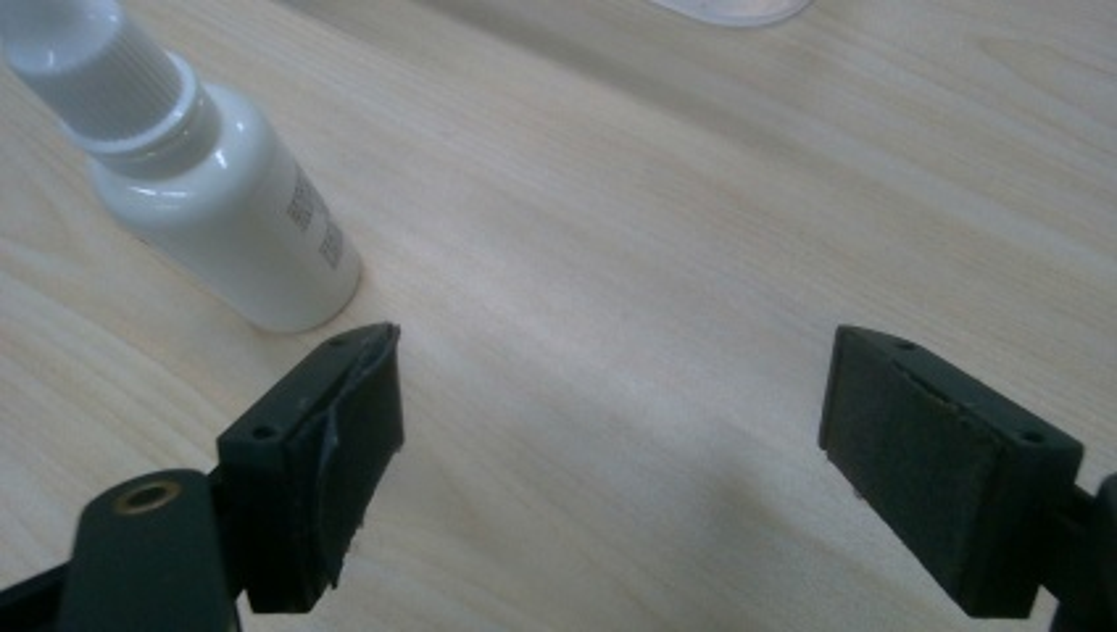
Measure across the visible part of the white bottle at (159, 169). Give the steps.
Real size ≈ 2.7 cm
Endpoints: (120, 222), (222, 88)
Size in pixels = sqrt((222 - 120)^2 + (222 - 88)^2) = 168 px
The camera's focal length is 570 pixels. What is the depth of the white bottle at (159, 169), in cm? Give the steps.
Distance from the camera = focal length * real size / size in pixels = 570 * 2.7 / 168 = 9.2 cm
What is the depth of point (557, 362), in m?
0.132
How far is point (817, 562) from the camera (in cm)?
11.6
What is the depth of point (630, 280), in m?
0.139
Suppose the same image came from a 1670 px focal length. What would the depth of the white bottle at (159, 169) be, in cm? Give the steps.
Distance from the camera = focal length * real size / size in pixels = 1670 * 2.7 / 168 = 26.8 cm
